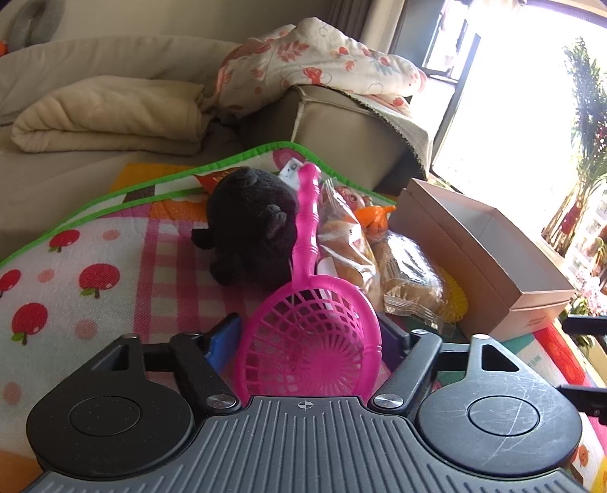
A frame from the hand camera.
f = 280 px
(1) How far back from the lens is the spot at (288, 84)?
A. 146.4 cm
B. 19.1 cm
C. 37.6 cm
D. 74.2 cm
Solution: C
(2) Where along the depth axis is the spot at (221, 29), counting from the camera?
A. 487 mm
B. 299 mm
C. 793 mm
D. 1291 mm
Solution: C
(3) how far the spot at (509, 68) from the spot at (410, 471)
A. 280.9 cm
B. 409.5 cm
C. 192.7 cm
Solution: A
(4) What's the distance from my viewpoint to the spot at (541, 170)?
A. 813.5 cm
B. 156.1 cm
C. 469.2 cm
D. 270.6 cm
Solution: B
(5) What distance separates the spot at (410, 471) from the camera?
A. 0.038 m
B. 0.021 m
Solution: A
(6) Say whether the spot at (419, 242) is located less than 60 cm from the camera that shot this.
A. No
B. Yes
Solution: B
